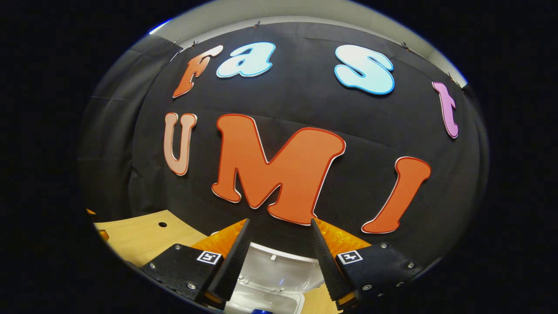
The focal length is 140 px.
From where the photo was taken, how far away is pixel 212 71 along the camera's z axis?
1.098 ft

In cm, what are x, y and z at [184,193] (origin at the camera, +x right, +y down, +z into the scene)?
(-37.5, 14.9, 44.4)

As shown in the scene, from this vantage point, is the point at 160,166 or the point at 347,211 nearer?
the point at 347,211

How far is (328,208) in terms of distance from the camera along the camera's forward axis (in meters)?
0.302

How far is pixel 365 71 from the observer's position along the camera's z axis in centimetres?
23.1

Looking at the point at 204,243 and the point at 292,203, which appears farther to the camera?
the point at 292,203

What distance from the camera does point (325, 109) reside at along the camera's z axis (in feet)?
0.892

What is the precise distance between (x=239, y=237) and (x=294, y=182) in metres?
0.214

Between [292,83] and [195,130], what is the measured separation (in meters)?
0.324

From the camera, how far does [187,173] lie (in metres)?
0.413

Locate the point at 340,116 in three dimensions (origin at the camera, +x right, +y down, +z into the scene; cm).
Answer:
(13.0, -10.7, 26.6)

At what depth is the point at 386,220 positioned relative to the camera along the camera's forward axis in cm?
26.3

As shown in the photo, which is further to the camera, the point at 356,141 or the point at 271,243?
the point at 271,243

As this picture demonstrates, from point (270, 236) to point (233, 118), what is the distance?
388 mm

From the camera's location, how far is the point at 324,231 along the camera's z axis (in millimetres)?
110

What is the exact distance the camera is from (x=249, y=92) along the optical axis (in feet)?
1.007

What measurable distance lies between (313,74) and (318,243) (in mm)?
360
